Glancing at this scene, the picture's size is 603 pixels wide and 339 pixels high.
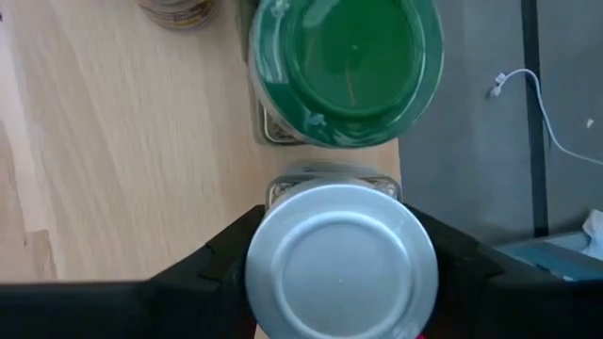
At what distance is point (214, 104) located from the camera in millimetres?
166

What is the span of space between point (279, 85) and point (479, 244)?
62 millimetres

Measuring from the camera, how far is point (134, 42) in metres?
0.156

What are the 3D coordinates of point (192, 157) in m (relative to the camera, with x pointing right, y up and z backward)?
(-0.059, 0.005, -0.167)

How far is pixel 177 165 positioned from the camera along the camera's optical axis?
16.6 cm

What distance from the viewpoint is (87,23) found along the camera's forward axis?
0.152 meters

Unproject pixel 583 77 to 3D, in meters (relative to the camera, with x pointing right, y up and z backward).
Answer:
(1.208, 0.380, -1.295)

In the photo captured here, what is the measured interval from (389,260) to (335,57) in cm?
4.6

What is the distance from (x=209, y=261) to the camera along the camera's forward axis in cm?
6.5

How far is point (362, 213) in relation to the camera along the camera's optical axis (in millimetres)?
69

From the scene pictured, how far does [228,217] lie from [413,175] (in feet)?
3.728

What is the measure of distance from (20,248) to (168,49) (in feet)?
0.423

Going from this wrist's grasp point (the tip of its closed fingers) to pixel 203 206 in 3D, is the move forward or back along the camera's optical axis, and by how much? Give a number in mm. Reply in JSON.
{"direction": "forward", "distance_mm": 62}

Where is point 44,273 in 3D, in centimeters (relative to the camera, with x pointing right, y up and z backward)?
(-13.6, -5.7, -16.1)

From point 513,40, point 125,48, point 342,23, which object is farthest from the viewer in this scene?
point 513,40

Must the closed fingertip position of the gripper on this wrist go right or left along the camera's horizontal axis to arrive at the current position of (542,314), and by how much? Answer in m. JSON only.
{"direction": "right", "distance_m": 0.027}

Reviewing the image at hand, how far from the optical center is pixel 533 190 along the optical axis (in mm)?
1301

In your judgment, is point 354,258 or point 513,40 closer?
point 354,258

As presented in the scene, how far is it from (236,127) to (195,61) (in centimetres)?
4.1

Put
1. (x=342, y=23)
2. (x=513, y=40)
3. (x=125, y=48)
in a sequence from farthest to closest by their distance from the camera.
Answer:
(x=513, y=40), (x=125, y=48), (x=342, y=23)

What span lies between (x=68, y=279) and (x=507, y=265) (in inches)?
7.89

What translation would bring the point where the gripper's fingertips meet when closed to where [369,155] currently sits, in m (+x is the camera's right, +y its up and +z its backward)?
(0.031, 0.025, -0.075)

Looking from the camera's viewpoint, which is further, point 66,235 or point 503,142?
point 503,142

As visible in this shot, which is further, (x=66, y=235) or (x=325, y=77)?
(x=66, y=235)

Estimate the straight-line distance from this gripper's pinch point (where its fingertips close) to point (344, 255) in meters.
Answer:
0.041

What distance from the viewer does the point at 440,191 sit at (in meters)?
1.228

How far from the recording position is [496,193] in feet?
4.168
